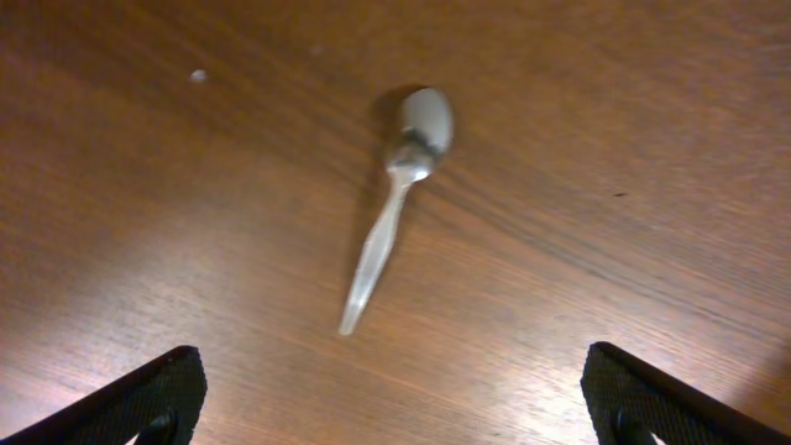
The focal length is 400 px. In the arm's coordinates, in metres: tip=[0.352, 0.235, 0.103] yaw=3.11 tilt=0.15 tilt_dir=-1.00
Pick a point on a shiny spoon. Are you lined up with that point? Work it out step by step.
Shiny spoon: at (427, 130)
Spot straight below the gripper: (414, 217)
Offset right in the picture ≈ 0.005 m
Offset up in the picture ≈ 0.044 m
Picture right, in the arm's axes = (cos(yaw), sin(yaw)) = (cos(3.11), sin(3.11)) = (-1.000, 0.032)
Picture up, in the arm's axes = (-sin(yaw), cos(yaw)) = (-0.032, -1.000)
Move = offset right · picture right + offset up · picture up = 0.005 · (-1.000, 0.032) + 0.044 · (-0.032, -1.000) = (-0.006, -0.044) m
New position = tip + move = (0.352, 0.235) + (-0.006, -0.044) = (0.346, 0.191) m
Length of the move = √((-0.006)² + (-0.044)²) = 0.044 m
Lined up (within 0.02 m)? 0.044 ≥ 0.02, so no
